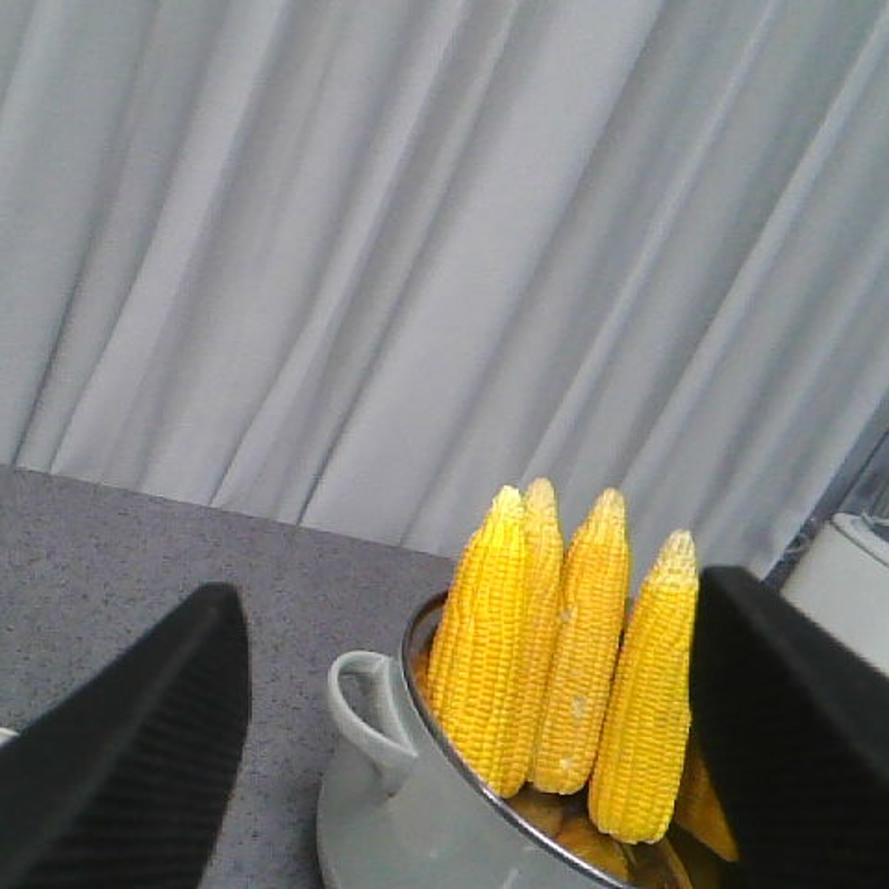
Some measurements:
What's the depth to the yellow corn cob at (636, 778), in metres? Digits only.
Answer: 0.529
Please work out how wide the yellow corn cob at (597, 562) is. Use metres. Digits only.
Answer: 0.036
